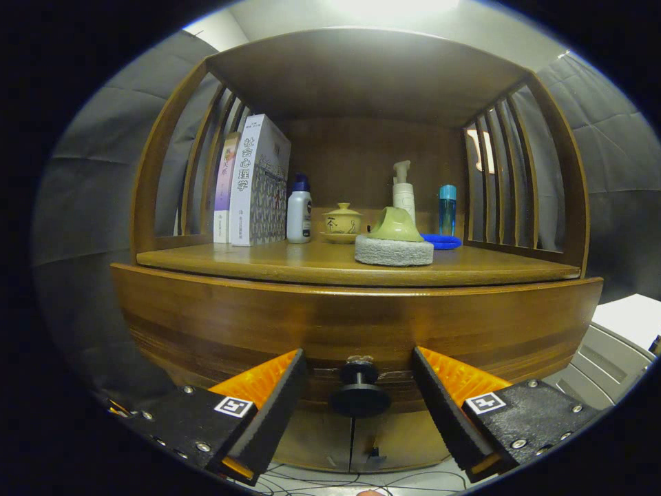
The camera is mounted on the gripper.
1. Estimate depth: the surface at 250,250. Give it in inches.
10.7 in
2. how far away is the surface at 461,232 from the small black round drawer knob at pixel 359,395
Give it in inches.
19.9 in
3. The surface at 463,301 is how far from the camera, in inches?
5.2 in
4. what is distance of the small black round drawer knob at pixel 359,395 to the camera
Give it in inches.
4.0 in
